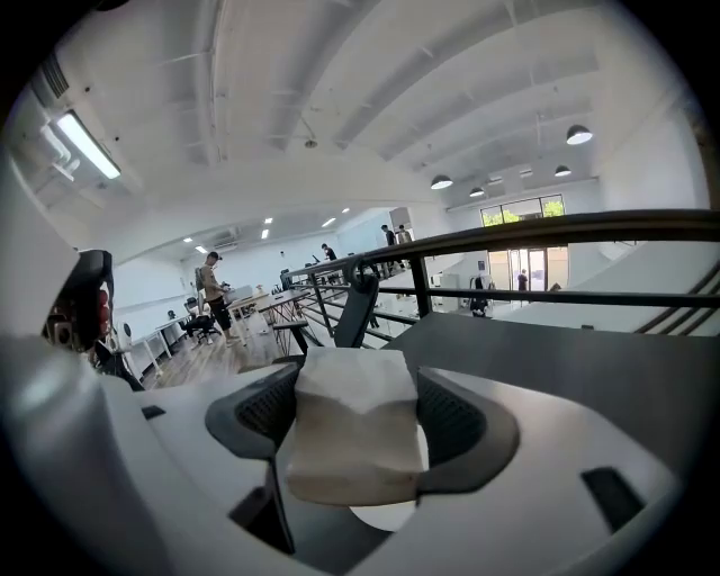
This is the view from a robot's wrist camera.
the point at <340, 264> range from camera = 121.4 cm
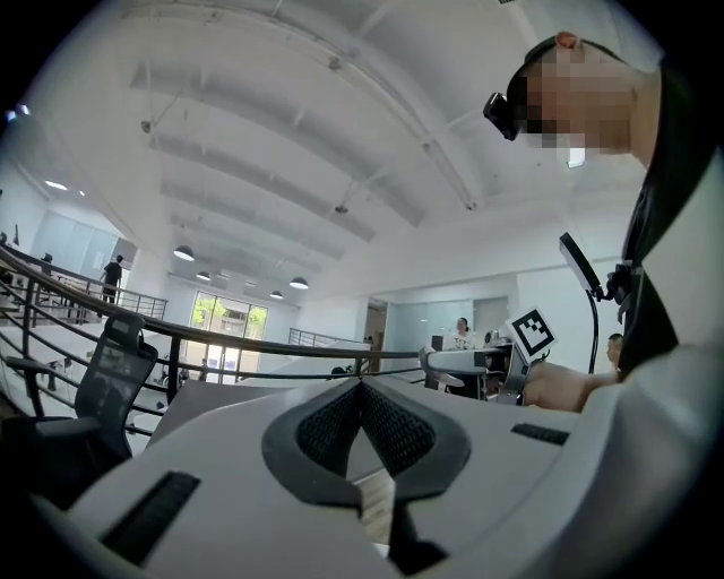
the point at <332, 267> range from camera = 575.4 cm
